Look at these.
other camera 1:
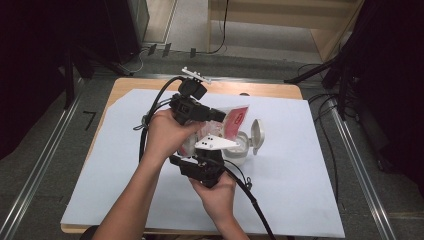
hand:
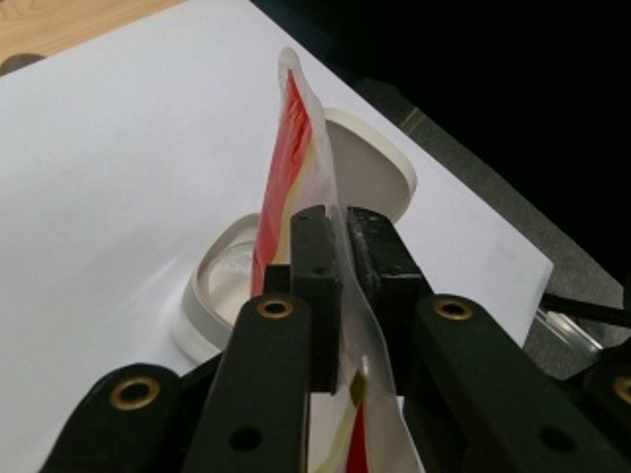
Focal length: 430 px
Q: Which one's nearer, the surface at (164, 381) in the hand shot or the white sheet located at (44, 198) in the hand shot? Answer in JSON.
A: {"answer": "surface at (164, 381) in the hand shot"}
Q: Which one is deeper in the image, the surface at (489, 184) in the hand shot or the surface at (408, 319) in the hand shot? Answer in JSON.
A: {"answer": "surface at (489, 184) in the hand shot"}
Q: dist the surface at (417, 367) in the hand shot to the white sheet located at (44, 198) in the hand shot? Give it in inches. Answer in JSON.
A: {"answer_in": 12.8}
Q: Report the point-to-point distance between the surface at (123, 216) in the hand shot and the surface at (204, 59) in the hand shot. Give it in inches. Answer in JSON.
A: {"answer_in": 7.8}
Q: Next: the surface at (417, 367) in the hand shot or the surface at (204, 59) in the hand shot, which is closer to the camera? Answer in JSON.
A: {"answer": "surface at (417, 367) in the hand shot"}
